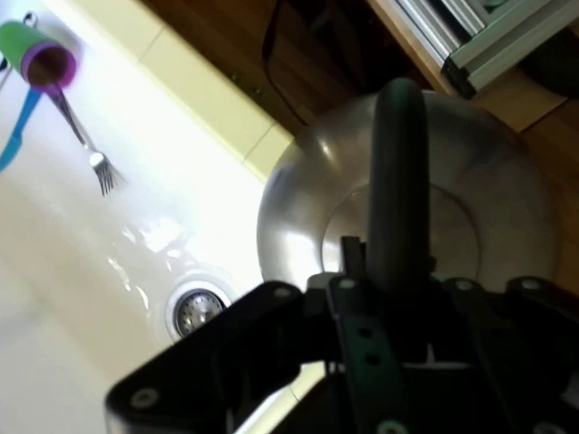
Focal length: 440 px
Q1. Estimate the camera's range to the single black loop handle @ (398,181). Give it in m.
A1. 0.123 m.

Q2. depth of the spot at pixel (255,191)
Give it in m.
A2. 0.470 m.

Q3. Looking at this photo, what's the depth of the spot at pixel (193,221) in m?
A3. 0.650 m.

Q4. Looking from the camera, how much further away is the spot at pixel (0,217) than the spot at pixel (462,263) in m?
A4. 0.544 m.

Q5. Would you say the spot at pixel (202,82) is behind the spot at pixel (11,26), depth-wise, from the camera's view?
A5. No.

